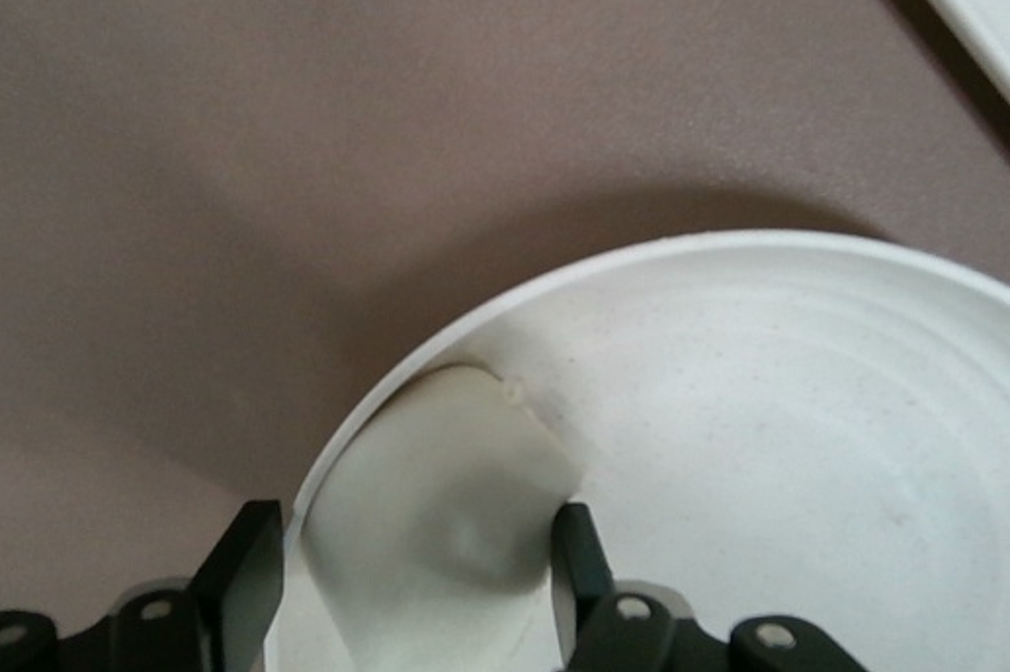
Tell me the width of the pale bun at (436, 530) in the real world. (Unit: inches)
around 2.2 in
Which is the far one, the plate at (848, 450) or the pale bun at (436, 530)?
the plate
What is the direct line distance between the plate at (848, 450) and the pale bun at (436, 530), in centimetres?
around 9.4 cm
